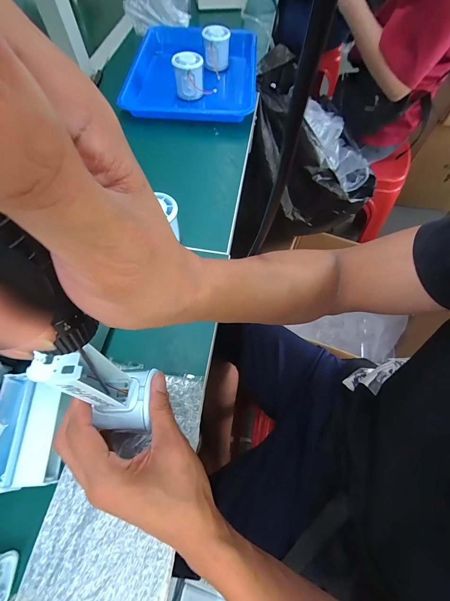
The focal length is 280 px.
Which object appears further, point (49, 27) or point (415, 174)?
point (415, 174)

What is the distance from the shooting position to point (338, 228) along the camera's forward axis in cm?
131.5

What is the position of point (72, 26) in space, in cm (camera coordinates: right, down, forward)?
(-27.7, -49.5, 51.0)

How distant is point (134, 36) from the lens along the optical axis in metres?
0.676

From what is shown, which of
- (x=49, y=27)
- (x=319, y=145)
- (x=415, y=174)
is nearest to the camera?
(x=49, y=27)

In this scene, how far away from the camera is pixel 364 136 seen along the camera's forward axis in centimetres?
79.4

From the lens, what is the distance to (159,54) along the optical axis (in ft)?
2.156

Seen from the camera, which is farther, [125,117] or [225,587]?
[125,117]

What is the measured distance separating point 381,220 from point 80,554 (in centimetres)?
114.9

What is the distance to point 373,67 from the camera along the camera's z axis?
626mm

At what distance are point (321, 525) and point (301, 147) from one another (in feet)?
2.246

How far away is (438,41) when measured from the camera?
22.26 inches

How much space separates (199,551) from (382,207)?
106.5cm

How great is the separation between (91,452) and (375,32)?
92.8 cm

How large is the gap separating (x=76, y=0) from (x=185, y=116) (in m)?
1.412

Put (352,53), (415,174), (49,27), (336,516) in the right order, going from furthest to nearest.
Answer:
1. (415,174)
2. (352,53)
3. (49,27)
4. (336,516)

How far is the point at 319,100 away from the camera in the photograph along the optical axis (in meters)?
0.749

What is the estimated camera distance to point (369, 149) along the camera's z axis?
2.749ft

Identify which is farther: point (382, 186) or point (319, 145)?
point (382, 186)

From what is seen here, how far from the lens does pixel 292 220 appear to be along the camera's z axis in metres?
0.776

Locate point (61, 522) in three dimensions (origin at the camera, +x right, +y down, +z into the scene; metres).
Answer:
(-0.148, 0.200, 0.255)

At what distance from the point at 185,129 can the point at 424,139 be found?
120.4 centimetres

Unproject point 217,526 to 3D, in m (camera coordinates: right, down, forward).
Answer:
(-0.006, 0.180, 0.224)
